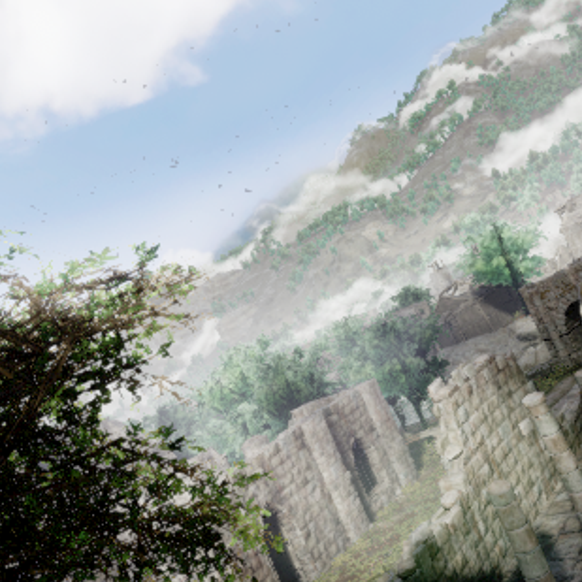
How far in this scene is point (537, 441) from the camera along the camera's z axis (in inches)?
760

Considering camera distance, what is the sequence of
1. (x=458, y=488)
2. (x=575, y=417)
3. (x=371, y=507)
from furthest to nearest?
(x=371, y=507), (x=575, y=417), (x=458, y=488)

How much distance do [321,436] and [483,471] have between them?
43.5 feet

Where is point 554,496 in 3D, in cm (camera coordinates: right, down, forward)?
(827, 636, 1848)

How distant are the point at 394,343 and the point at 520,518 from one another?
89.5 feet

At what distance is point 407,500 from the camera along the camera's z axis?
30.4m

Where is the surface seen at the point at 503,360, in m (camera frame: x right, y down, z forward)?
(7.08, 2.28, 19.43)

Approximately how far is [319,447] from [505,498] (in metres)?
17.3

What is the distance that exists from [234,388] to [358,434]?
79.1 feet

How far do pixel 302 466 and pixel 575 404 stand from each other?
1240 centimetres

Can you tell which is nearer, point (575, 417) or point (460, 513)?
point (460, 513)

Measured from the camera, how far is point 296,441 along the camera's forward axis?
28.6m

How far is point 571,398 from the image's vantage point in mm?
23045

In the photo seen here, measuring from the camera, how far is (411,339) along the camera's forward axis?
40140 millimetres

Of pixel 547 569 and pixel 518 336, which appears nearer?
pixel 547 569

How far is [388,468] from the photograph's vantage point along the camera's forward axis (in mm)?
32218

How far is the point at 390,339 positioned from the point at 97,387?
3738 cm

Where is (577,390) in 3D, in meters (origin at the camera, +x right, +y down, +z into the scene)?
(11.45, 3.96, 23.25)

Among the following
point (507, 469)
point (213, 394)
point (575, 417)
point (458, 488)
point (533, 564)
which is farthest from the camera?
point (213, 394)

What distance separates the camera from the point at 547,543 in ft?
52.8

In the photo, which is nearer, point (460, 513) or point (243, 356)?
point (460, 513)

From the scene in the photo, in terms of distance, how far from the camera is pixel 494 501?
1236 cm

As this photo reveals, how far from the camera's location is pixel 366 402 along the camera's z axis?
32.7 m
